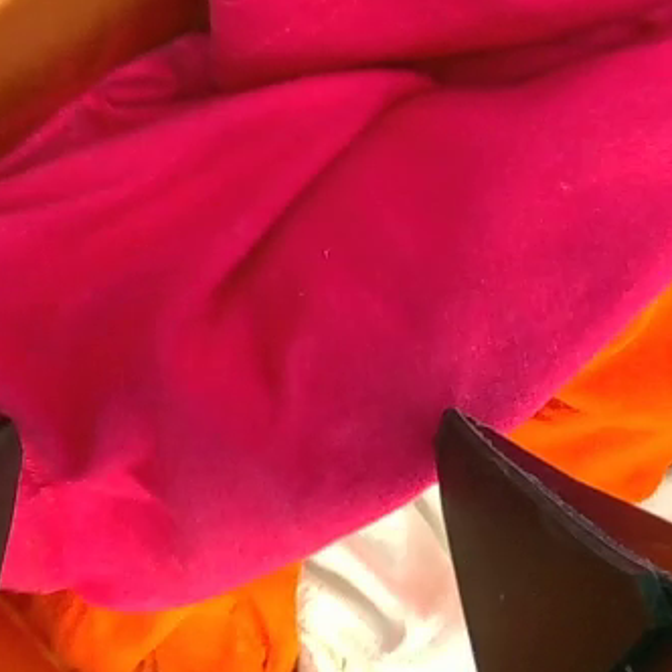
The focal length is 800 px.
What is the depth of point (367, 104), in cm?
14.5
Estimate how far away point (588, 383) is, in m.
0.170
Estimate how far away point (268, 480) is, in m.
0.140
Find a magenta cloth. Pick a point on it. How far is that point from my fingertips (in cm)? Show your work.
Where the fingertips would meet: at (223, 438), depth: about 14.9 cm
Magenta cloth: at (227, 290), depth: about 14.3 cm
Forward = object depth - fingertip depth = 14.3 - 14.9 = -0.6 cm
Right of the fingertips: about 0.1 cm
Down from the fingertips: about -2.7 cm
Straight-line distance = sqrt(forward^2 + right^2 + down^2) = sqrt((-0.6)^2 + 0.1^2 + (-2.7)^2) = 2.8 cm
